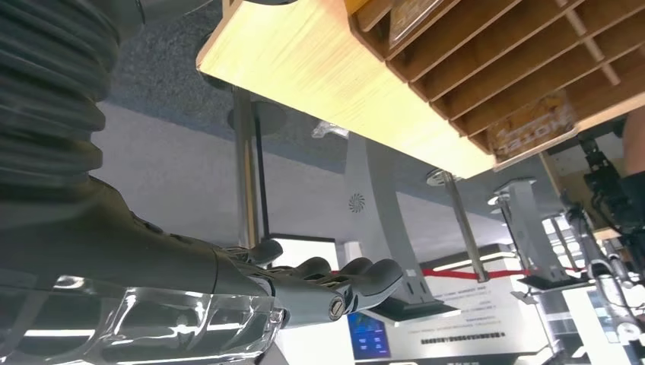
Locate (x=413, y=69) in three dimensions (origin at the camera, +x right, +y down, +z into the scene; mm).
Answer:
(69, -88, 245)

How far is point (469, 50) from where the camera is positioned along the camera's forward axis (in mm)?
235

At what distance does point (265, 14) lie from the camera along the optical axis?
278 mm

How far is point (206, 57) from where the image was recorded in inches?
12.15

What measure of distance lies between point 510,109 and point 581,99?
0.048 m

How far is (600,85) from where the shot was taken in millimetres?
232

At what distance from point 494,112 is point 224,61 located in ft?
0.811

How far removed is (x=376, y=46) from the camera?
0.763 ft

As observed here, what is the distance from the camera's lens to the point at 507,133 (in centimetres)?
25.2

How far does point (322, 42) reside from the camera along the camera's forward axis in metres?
0.315

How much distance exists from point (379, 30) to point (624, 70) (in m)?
0.169

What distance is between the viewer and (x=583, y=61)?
21.9 centimetres

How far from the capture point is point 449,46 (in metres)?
0.222

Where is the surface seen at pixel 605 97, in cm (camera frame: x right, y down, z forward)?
(20.2, -6.3, 23.0)

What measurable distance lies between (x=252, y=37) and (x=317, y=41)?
0.202 ft

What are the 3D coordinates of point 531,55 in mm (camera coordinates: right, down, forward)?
(144, -91, 223)

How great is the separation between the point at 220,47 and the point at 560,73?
0.276 m

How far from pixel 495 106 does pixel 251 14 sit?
21.6 cm
